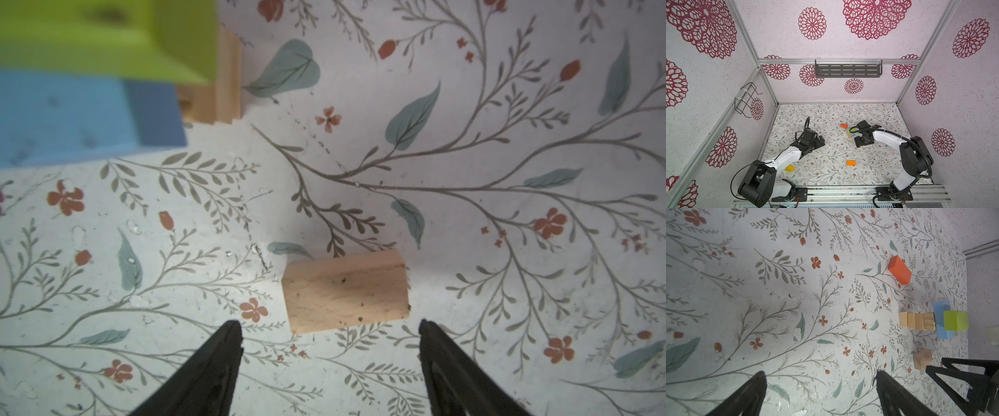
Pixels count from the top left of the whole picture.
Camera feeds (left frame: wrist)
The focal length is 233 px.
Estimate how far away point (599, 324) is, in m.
0.134
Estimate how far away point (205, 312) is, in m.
0.128
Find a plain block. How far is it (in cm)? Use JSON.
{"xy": [346, 291], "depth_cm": 11.0}
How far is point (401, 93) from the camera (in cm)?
10.7
